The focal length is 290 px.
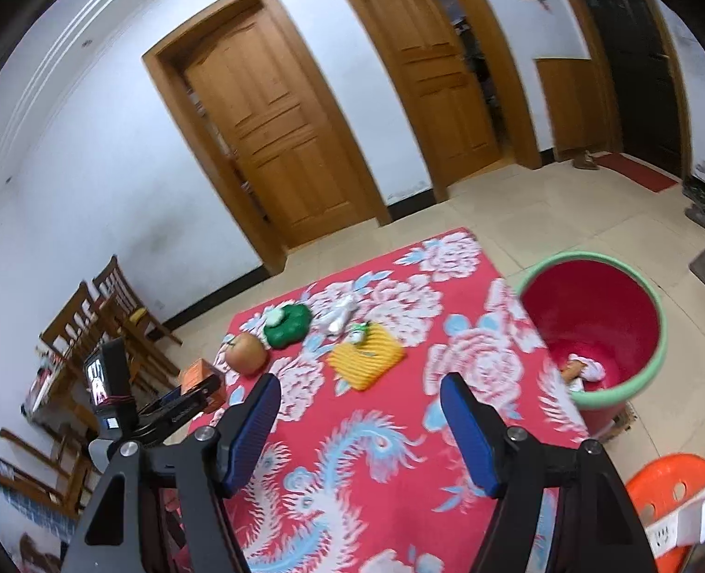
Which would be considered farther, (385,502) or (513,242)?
(513,242)

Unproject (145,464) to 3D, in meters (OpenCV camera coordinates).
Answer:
(-0.064, 0.052, 0.056)

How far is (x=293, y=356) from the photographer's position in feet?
1.447

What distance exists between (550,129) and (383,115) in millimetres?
1377

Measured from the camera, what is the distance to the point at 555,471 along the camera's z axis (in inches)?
2.13

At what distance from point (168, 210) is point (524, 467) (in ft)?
7.506

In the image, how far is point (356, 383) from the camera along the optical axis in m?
0.331

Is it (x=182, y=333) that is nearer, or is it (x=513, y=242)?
(x=513, y=242)

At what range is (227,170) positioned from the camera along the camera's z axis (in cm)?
178.8

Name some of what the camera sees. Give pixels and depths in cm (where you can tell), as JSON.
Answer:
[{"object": "orange plastic stool", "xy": [669, 487]}, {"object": "box", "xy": [200, 373], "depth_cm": 30.0}]

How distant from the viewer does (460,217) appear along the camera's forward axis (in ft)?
5.497

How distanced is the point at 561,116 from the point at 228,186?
2.592 m

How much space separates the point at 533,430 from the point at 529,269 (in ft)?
3.660

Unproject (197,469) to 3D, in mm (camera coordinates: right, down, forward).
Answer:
(-42, 48, 56)

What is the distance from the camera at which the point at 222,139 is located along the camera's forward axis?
72.48 inches

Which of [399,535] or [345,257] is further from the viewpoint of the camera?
[345,257]

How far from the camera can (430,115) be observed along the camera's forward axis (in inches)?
71.62

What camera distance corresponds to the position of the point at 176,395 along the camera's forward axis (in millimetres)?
285
